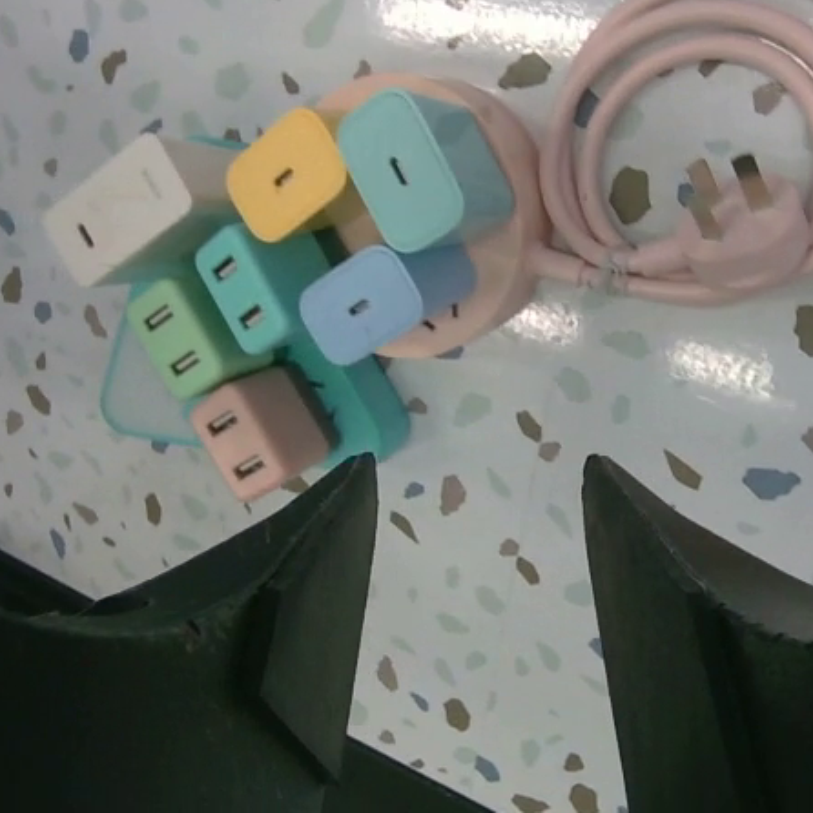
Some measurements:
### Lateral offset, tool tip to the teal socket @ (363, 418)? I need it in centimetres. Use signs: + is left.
4.6

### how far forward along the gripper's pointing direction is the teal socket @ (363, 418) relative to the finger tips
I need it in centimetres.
8.9

